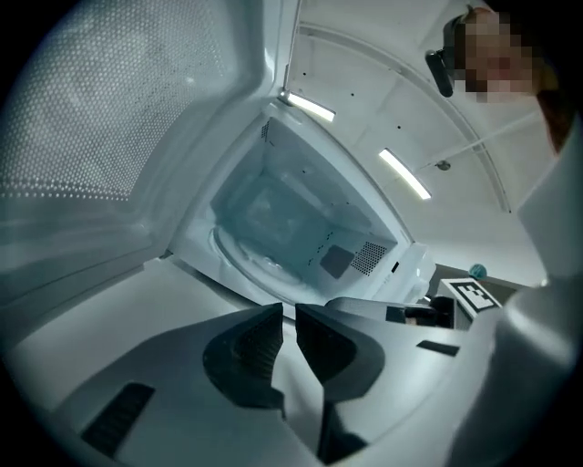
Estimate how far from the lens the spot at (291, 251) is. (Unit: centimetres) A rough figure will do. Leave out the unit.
43
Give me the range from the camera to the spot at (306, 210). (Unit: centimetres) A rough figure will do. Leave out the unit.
41
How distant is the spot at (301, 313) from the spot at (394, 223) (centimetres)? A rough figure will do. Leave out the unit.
21
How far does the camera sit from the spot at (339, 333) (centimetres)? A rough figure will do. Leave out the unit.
6
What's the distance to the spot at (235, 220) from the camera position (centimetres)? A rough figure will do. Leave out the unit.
38
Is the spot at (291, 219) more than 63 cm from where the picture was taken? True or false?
false
